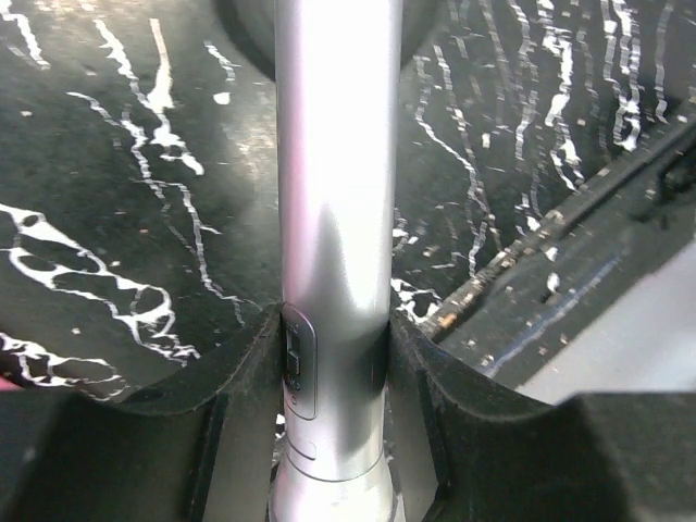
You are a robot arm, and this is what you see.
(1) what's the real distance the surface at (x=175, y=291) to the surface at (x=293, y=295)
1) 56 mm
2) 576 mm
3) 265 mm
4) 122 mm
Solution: 4
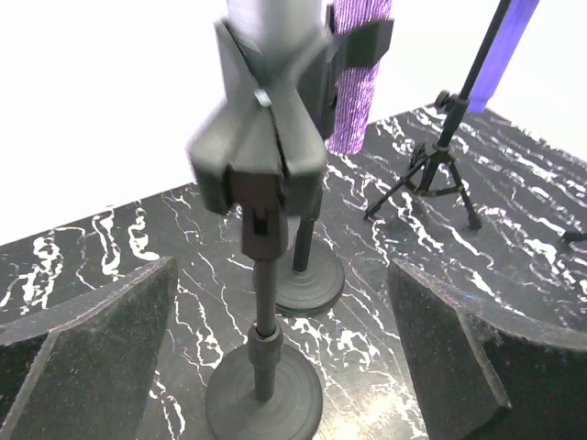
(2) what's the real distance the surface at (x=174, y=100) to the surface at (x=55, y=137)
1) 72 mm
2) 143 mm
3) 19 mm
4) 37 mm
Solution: 2
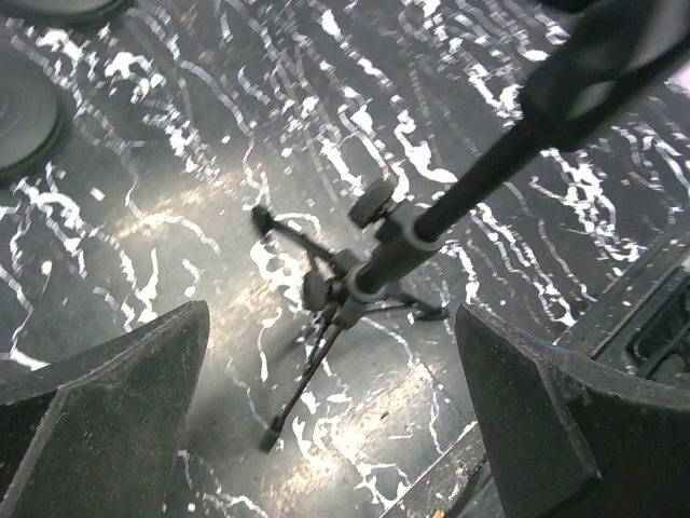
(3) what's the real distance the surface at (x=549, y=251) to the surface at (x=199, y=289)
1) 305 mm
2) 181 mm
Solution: 1
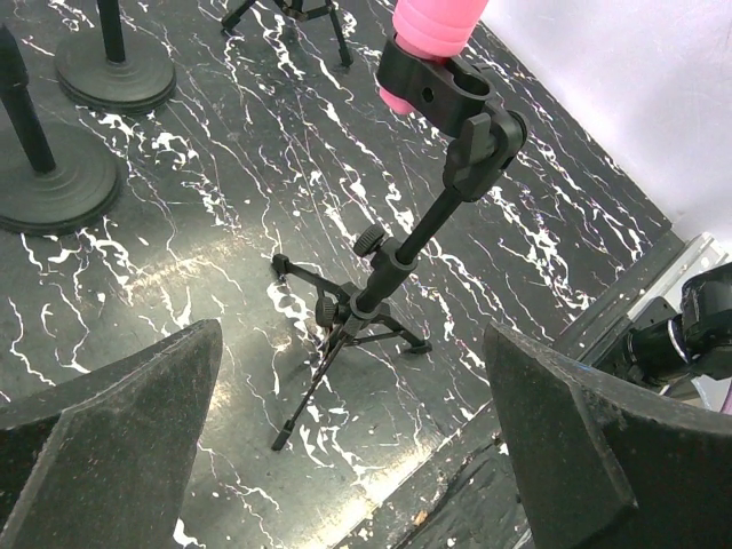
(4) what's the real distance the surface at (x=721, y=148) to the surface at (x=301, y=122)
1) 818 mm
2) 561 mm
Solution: 2
